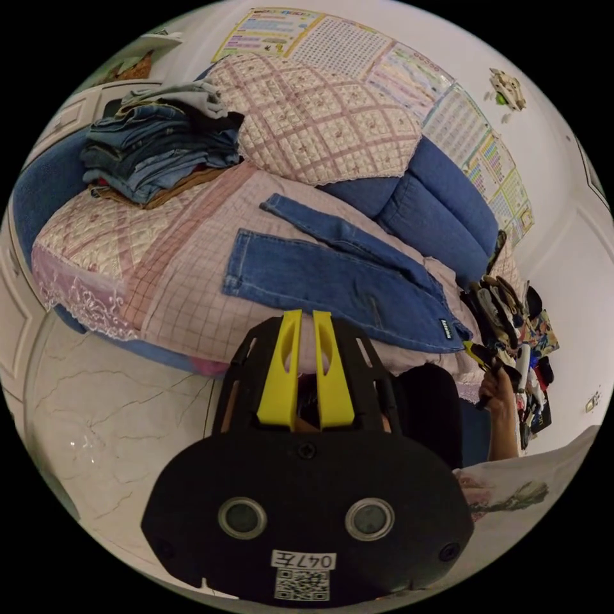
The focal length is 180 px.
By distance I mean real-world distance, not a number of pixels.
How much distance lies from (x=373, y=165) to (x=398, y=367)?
1567 millimetres

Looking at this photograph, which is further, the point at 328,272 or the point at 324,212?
the point at 324,212

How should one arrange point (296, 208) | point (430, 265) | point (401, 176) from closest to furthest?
point (296, 208), point (401, 176), point (430, 265)

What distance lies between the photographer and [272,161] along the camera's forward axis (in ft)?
3.672

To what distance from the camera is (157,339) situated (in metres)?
0.387

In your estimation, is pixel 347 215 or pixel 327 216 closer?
pixel 327 216

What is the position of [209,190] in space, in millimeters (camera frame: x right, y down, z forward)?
(-573, -698, 783)

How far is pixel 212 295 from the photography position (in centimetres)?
50.3

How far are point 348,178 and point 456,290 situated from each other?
1.889 metres

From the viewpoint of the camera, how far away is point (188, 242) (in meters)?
0.549

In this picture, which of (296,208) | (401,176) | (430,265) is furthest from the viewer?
(430,265)

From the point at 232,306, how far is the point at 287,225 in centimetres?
57.0

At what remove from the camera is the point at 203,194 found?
0.747 meters

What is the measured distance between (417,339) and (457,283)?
2.057m

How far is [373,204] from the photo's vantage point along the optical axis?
148.1 centimetres

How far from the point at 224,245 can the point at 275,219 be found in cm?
36.0

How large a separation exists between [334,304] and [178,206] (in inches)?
35.40

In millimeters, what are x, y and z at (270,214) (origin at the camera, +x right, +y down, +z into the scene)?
(-216, -531, 861)

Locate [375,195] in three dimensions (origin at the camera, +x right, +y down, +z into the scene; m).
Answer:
(0.604, -1.108, 1.404)

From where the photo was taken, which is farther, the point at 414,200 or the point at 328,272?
the point at 414,200

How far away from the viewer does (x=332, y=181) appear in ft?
4.152

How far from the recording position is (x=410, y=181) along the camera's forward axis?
133.6cm

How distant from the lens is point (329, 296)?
2.279ft
